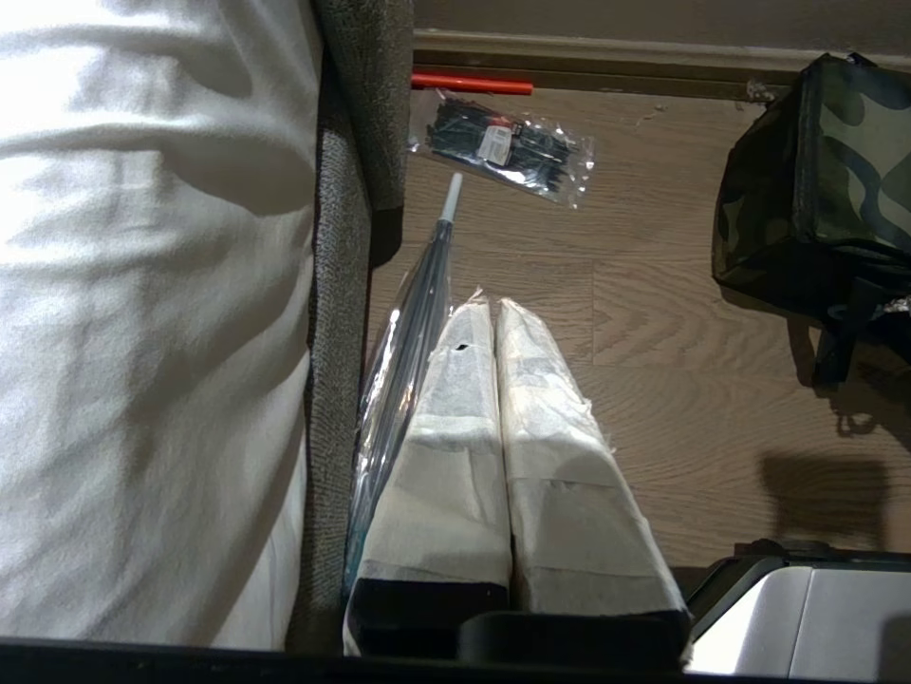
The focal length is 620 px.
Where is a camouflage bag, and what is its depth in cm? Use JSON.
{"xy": [877, 207], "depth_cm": 56.4}
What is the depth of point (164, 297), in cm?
20.0
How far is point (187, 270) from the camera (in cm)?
21.3
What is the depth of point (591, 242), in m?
0.746
